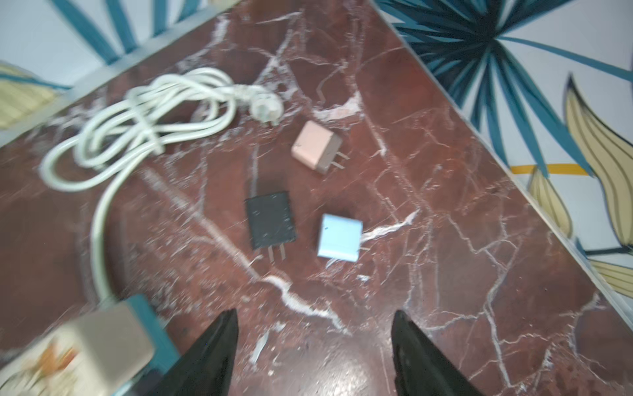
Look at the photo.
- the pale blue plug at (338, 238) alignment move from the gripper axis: 28 mm to the right, 55 mm down
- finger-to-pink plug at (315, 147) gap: 183 mm
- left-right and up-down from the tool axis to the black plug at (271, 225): 43 mm to the left, 42 mm down
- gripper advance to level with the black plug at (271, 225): 132 mm
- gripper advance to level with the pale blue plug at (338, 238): 129 mm
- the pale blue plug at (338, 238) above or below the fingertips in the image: above
